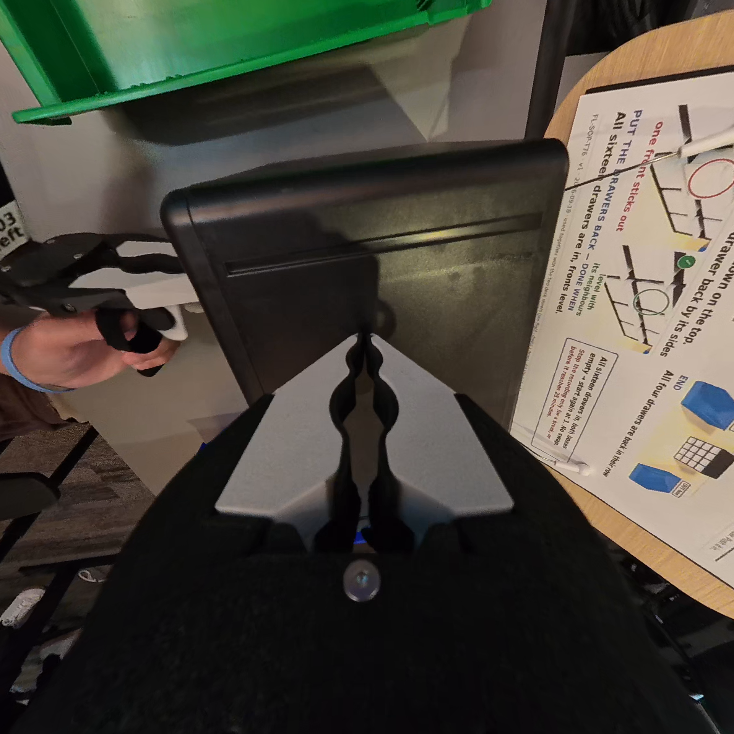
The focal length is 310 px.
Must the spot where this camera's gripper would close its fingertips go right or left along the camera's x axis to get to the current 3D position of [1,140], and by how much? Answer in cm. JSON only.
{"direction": "left", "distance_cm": 30.6}

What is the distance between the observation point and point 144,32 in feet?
0.76

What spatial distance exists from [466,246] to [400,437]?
0.09 metres

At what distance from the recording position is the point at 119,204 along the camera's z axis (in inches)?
11.48

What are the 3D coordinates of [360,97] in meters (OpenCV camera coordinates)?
(-0.005, -0.231, 0.264)

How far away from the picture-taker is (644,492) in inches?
9.37

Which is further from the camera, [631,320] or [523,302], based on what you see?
[631,320]

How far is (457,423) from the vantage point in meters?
0.09

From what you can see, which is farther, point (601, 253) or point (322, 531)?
point (601, 253)

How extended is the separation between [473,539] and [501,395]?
0.468ft

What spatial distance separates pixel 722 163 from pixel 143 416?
59.5 cm

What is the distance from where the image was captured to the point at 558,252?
0.697ft

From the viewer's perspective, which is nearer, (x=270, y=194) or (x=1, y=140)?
(x=270, y=194)

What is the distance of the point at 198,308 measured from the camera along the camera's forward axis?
0.28 metres

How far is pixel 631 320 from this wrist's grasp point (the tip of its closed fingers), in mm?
177

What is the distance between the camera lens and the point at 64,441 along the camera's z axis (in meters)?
1.28

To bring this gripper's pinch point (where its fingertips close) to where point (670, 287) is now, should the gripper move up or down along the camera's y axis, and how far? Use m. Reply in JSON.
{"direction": "up", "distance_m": 0.031}

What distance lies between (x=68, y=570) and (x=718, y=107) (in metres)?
2.80

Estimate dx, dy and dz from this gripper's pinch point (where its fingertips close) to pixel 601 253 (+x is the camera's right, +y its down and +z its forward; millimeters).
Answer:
(149, -56, 42)

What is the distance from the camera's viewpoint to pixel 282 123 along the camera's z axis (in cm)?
26.9

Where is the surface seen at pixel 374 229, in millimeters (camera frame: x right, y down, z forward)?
(3, -56, 125)

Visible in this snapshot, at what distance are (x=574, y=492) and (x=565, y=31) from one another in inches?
15.65

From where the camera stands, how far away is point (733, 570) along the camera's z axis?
0.21 metres

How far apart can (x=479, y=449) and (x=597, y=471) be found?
26.1cm

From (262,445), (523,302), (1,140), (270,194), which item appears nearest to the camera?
(262,445)

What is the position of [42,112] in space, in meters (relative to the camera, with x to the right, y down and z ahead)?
(-0.187, -0.147, 0.177)

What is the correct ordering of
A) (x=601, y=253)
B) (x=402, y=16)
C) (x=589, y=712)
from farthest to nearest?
1. (x=402, y=16)
2. (x=601, y=253)
3. (x=589, y=712)
